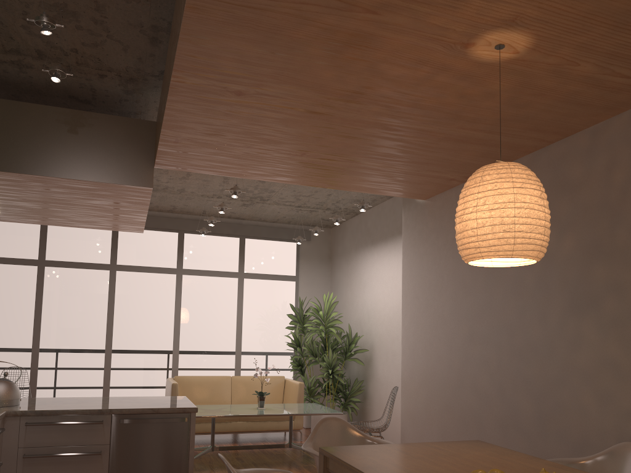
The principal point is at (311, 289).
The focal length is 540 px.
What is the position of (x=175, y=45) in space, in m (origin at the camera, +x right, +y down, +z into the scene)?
(-0.68, -1.23, 2.73)

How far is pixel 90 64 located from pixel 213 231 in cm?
506

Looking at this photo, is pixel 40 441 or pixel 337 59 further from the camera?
pixel 40 441

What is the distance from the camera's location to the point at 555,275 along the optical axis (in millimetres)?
3705

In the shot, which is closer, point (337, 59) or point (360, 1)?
point (360, 1)

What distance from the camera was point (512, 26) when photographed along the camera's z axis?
241cm

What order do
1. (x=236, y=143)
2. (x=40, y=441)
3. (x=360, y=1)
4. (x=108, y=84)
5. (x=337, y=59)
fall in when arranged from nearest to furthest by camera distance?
(x=360, y=1), (x=337, y=59), (x=40, y=441), (x=236, y=143), (x=108, y=84)

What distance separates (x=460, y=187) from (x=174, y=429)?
3126 millimetres

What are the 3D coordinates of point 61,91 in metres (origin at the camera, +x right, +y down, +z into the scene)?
(-2.07, -1.65, 4.52)

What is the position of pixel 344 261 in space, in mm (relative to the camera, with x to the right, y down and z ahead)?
(551, -471, 9190)

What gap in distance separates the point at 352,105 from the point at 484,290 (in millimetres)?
1990

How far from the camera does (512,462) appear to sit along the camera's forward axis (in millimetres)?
2679

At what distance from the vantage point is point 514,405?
13.2 ft

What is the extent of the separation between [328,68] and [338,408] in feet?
23.0

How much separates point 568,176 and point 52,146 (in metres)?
3.85

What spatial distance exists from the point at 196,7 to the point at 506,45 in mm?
1428

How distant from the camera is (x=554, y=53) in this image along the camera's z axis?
8.60 feet

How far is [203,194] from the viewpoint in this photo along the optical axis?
25.3 feet

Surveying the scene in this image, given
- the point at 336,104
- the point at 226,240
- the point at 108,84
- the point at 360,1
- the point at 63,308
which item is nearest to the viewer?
the point at 360,1

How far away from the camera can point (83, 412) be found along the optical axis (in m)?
3.57

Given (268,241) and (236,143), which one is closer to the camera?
(236,143)

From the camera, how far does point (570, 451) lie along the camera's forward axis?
3500mm

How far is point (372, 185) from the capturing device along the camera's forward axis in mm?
4907
